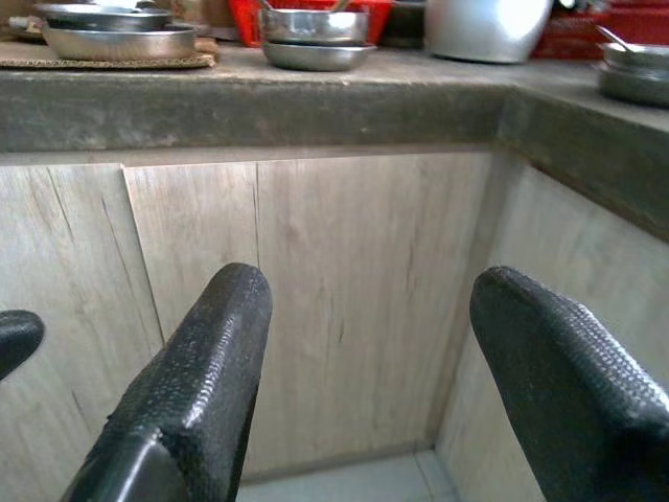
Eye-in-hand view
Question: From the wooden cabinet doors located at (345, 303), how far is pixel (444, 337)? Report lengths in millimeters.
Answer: 217 mm

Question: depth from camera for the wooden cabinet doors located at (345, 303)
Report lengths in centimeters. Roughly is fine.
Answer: 67 cm

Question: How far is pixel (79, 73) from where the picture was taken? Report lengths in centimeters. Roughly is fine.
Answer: 44 cm

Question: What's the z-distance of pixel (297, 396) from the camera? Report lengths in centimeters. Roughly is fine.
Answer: 76 cm

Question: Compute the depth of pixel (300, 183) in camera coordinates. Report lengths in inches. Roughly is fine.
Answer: 21 in

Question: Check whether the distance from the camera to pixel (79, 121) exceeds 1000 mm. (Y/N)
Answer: N

